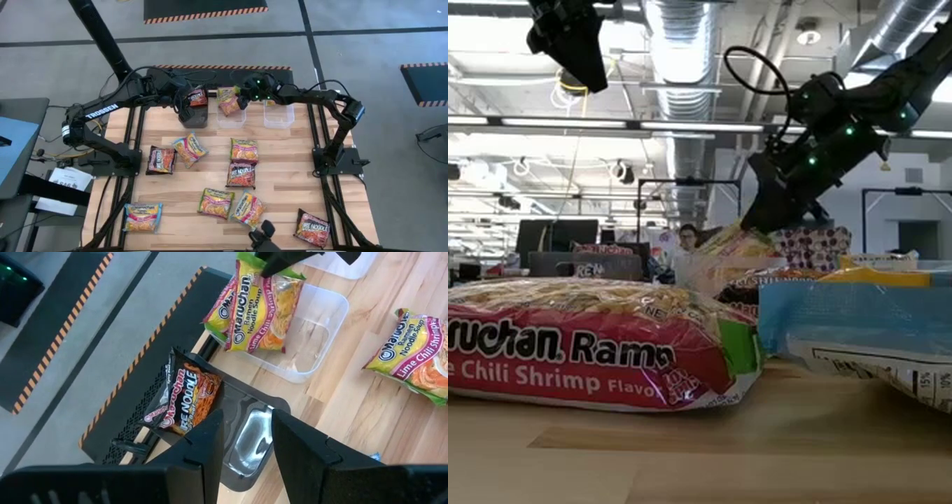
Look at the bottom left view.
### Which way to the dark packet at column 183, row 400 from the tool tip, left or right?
left

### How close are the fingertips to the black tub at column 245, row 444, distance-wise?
approximately 11.4 inches

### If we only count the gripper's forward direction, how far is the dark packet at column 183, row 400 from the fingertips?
approximately 8.7 inches

